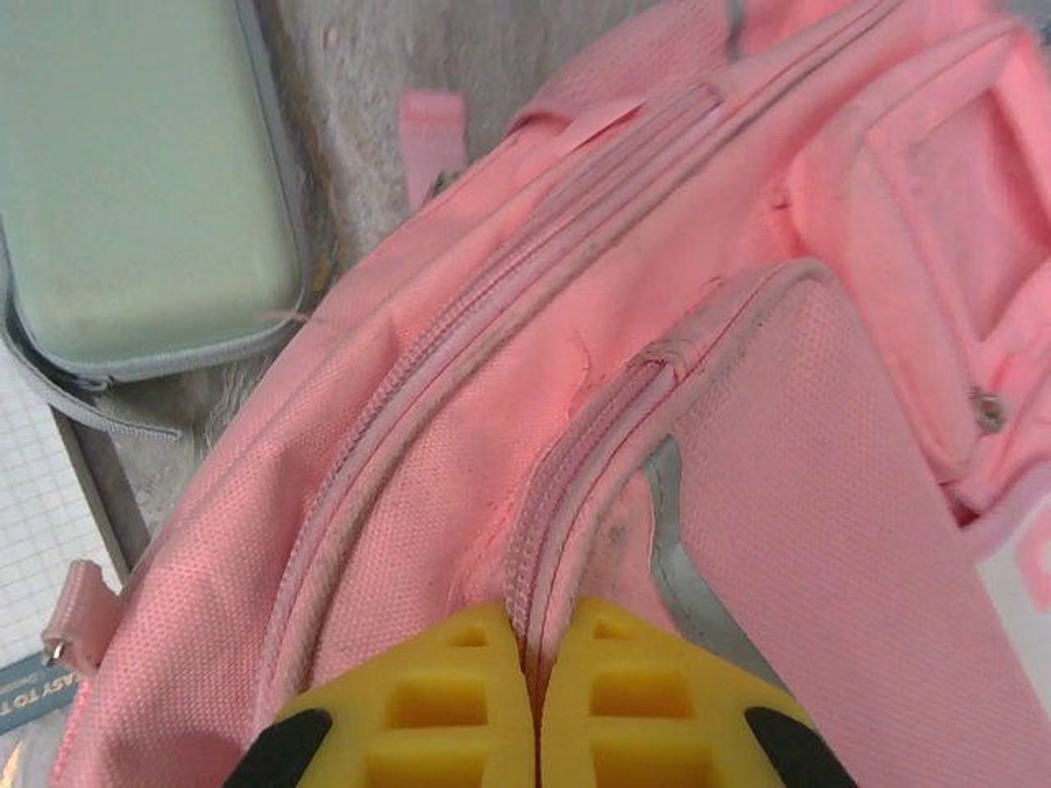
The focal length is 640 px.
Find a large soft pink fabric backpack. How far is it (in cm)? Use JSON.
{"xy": [698, 365], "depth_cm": 11.6}
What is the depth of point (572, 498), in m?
0.092
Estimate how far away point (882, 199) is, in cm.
17.1
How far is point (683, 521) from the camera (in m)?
0.114
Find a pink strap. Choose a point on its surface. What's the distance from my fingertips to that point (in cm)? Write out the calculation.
Where the fingertips would meet: at (535, 637), depth ≈ 9.3 cm
Pink strap: at (432, 130), depth ≈ 25.1 cm
Ahead = object depth - fingertip depth = 25.1 - 9.3 = 15.8 cm
Right of the fingertips ≈ -3.8 cm
Down from the fingertips ≈ -13.9 cm
Distance = sqrt(ahead^2 + right^2 + down^2) = sqrt(15.8^2 + (-3.8)^2 + (-13.9)^2) = 21.4 cm
